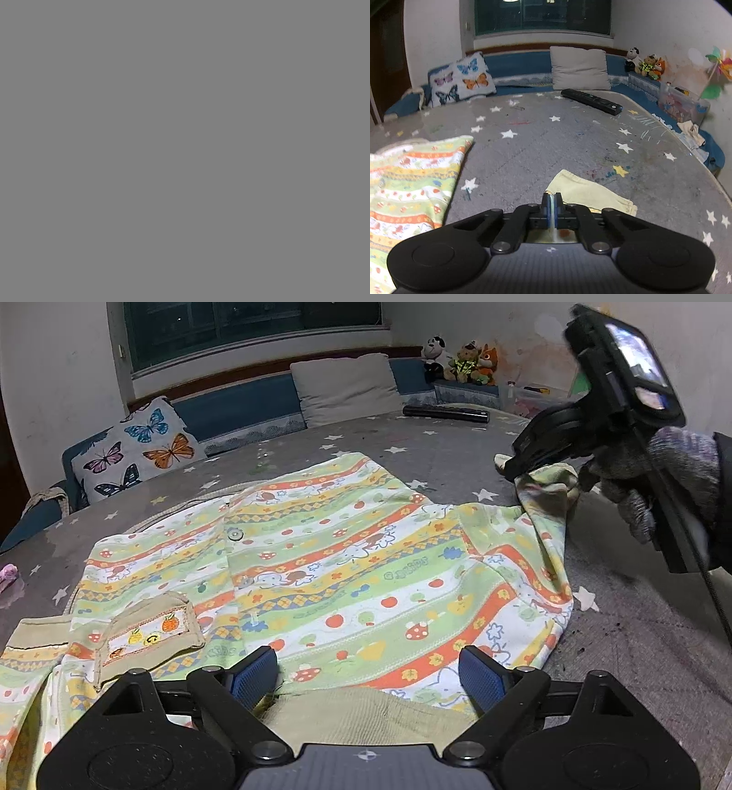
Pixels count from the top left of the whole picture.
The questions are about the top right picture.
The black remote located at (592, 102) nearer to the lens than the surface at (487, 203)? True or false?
False.
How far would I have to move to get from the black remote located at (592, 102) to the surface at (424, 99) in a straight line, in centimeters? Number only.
170
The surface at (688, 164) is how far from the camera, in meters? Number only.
0.23
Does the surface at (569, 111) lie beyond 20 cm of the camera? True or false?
True.
